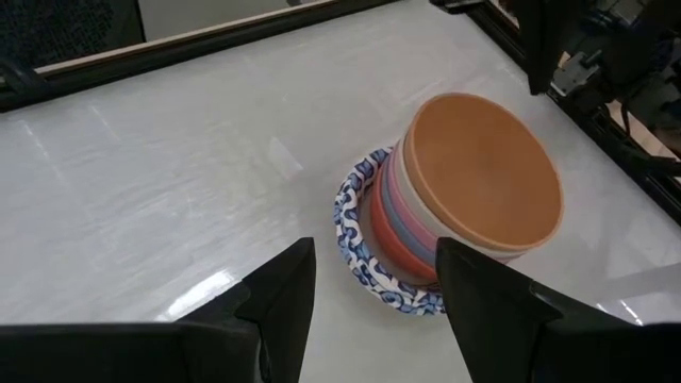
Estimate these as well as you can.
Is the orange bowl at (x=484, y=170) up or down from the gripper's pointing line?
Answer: down
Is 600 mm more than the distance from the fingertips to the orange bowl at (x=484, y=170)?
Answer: yep
